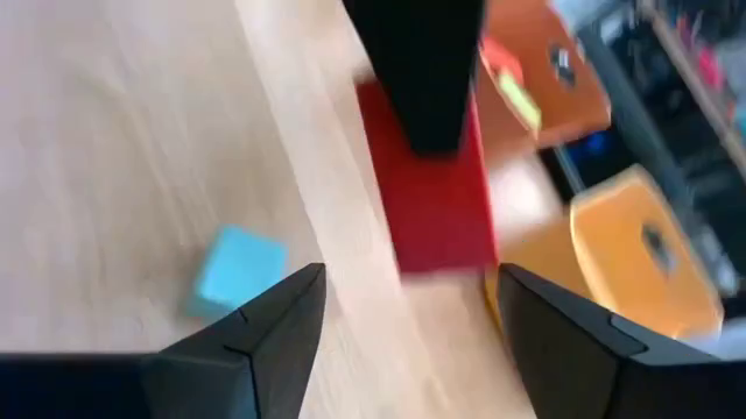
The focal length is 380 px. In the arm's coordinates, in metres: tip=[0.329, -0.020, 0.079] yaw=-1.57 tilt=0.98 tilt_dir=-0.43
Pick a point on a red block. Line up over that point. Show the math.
Red block: pixel (437, 215)
Spot straight below the gripper: (411, 275)
Gap right in the image ≈ -0.001 m
Gap up in the image ≈ 0.013 m
Image right, in the arm's axes = (cos(yaw), sin(yaw)) = (cos(-1.57), sin(-1.57)) = (0.001, -1.000)
Image up, in the arm's axes = (-sin(yaw), cos(yaw)) = (1.000, 0.001)
Move = gap right × image right + gap up × image up = -0.001 × (0.001, -1.000) + 0.013 × (1.000, 0.001) = (0.013, 0.001) m
Goal = tip + move = (0.329, -0.020) + (0.013, 0.001) = (0.342, -0.019) m
Length of the move = √(0.013² + 0.001²) = 0.013 m
Lined up already (within 0.02 m)? 0.013 < 0.02, so yes
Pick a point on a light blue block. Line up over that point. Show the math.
Light blue block: pixel (239, 271)
Spot straight below the gripper: (411, 275)
Gap right in the image ≈ -0.035 m
Gap up in the image ≈ 0.013 m
Image right, in the arm's axes = (cos(yaw), sin(yaw)) = (cos(-1.57), sin(-1.57)) = (0.001, -1.000)
Image up, in the arm's axes = (-sin(yaw), cos(yaw)) = (1.000, 0.001)
Move = gap right × image right + gap up × image up = -0.035 × (0.001, -1.000) + 0.013 × (1.000, 0.001) = (0.013, 0.035) m
Goal = tip + move = (0.329, -0.020) + (0.013, 0.035) = (0.342, 0.015) m
Length of the move = √(0.013² + 0.035²) = 0.037 m
Lined up already (within 0.02 m)? 0.037 ≥ 0.02, so no
